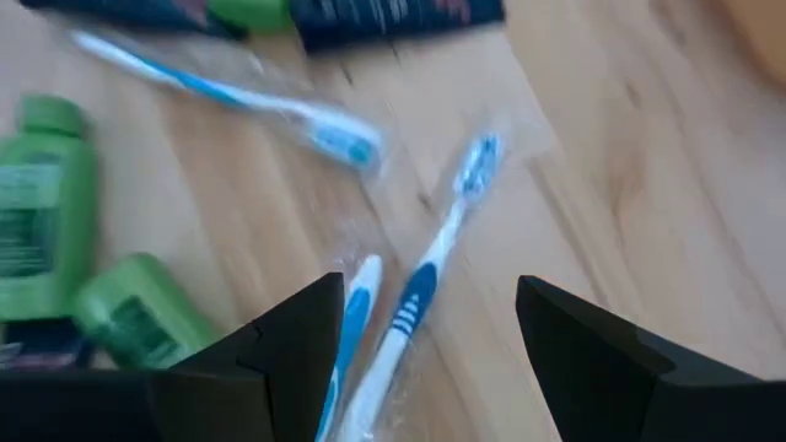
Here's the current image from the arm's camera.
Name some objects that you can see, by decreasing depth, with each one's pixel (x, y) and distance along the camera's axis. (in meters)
1. blue white toothbrush: [348, 139], 0.185 m
2. blue white toothbrush: [482, 162], 0.184 m
3. blue white toothbrush: [360, 301], 0.180 m
4. green bottle: [48, 188], 0.171 m
5. green bottle: [134, 310], 0.163 m

